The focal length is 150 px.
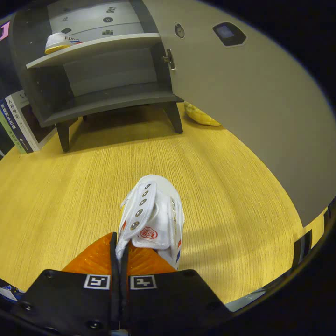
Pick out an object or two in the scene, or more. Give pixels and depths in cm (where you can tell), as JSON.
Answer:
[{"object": "white shoe", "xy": [152, 214]}, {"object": "open shoe cabinet", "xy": [95, 70], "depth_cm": 38.7}]

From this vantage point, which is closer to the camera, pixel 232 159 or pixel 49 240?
pixel 49 240

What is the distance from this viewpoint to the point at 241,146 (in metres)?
0.364

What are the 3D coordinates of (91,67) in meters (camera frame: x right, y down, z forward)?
(-0.226, -0.415, 0.376)

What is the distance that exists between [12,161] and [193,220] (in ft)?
2.067

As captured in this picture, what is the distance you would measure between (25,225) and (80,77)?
0.555 metres

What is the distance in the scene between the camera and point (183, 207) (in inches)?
9.17

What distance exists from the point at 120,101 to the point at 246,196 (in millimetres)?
342

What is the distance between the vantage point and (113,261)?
0.258ft

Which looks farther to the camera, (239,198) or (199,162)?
(199,162)

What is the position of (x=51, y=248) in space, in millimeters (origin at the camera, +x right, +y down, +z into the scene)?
(-176, 152, 160)

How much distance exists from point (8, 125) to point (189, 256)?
0.639m

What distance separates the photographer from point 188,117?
0.480 m

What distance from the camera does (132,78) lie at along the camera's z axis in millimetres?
442

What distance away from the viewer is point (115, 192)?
25.3cm

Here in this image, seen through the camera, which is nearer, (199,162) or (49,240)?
(49,240)

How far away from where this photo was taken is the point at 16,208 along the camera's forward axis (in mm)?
207

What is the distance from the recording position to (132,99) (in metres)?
0.312
